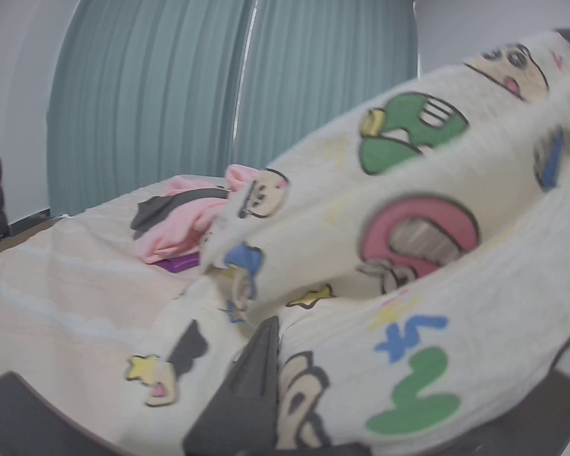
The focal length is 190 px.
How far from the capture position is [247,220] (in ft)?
0.344

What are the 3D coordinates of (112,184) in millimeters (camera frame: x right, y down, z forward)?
(-1288, -316, 1126)

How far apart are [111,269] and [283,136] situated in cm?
139.4

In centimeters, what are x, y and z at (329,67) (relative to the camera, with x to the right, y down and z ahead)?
(35.8, -125.3, 123.2)

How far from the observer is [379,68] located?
1.325 meters

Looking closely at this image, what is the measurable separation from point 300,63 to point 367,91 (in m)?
0.639

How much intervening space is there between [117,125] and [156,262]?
60.75 inches

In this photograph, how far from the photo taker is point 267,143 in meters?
1.318

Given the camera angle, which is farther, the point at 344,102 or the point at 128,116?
the point at 344,102

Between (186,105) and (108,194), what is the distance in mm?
899

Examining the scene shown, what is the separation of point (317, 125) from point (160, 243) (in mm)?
1494

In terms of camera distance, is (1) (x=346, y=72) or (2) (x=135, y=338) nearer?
(2) (x=135, y=338)

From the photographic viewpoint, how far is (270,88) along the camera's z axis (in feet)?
3.901

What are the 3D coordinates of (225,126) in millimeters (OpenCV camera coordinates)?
(-408, -690, 1193)

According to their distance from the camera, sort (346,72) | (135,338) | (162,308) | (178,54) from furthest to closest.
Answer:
(346,72)
(178,54)
(162,308)
(135,338)

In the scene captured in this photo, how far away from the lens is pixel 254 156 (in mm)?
1326

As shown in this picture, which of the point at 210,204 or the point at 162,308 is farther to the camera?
the point at 210,204

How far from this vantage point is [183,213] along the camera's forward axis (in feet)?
0.574

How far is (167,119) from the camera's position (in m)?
1.093

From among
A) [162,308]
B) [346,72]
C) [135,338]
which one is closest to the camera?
[135,338]

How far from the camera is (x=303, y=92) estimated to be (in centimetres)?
125.5

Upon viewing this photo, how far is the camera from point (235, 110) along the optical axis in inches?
46.02

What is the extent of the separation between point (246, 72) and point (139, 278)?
149.1 centimetres
